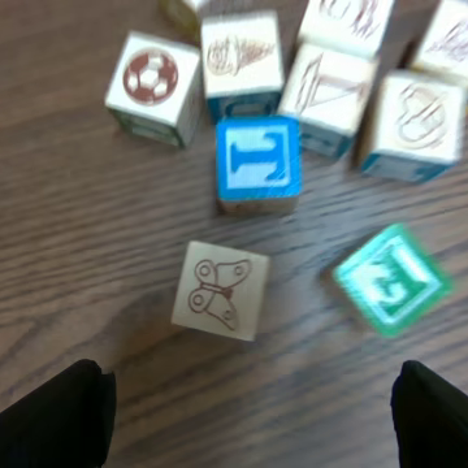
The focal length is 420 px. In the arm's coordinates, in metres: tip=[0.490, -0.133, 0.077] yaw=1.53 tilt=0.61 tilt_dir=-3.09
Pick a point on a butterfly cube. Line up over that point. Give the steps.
Butterfly cube: at (220, 289)
Where the gripper would land: (248, 344)
Gap right in the image ~ -0.008 m
Gap up in the image ~ 0.023 m
Image right, in the arm's axes = (cos(yaw), sin(yaw)) = (cos(1.53), sin(1.53)) = (0.041, 0.999)
Image up, in the arm's axes = (-sin(yaw), cos(yaw)) = (-0.999, 0.041)
Move = gap right * image right + gap up * image up = -0.008 * (0.041, 0.999) + 0.023 * (-0.999, 0.041) = (-0.023, -0.007) m
New position = tip + move = (0.490, -0.133) + (-0.023, -0.007) = (0.467, -0.140) m
Distance to move = sqrt((-0.023)**2 + (-0.007)**2) = 0.024 m
Lined up to begin with (within 0.02 m)? 0.024 >= 0.02, so no
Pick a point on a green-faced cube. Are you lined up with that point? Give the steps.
Green-faced cube: at (390, 278)
Where the gripper would land: (248, 344)
Gap right in the image ~ 0.051 m
Gap up in the image ~ 0.026 m
Image right, in the arm's axes = (cos(yaw), sin(yaw)) = (cos(1.53), sin(1.53)) = (0.041, 0.999)
Image up, in the arm's axes = (-sin(yaw), cos(yaw)) = (-0.999, 0.041)
Move = gap right * image right + gap up * image up = 0.051 * (0.041, 0.999) + 0.026 * (-0.999, 0.041) = (-0.024, 0.052) m
New position = tip + move = (0.490, -0.133) + (-0.024, 0.052) = (0.466, -0.081) m
Distance to move = sqrt((-0.024)**2 + 0.052**2) = 0.057 m
Lined up (within 0.02 m)? 0.057 >= 0.02, so no
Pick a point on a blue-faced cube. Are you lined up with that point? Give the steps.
Blue-faced cube: at (258, 164)
Where the gripper would land: (248, 344)
Gap right in the image ~ 0.005 m
Gap up in the image ~ 0.067 m
Image right, in the arm's axes = (cos(yaw), sin(yaw)) = (cos(1.53), sin(1.53)) = (0.041, 0.999)
Image up, in the arm's axes = (-sin(yaw), cos(yaw)) = (-0.999, 0.041)
Move = gap right * image right + gap up * image up = 0.005 * (0.041, 0.999) + 0.067 * (-0.999, 0.041) = (-0.067, 0.008) m
New position = tip + move = (0.490, -0.133) + (-0.067, 0.008) = (0.423, -0.125) m
Distance to move = sqrt((-0.067)**2 + 0.008**2) = 0.067 m
Lined up (within 0.02 m)? 0.067 >= 0.02, so no
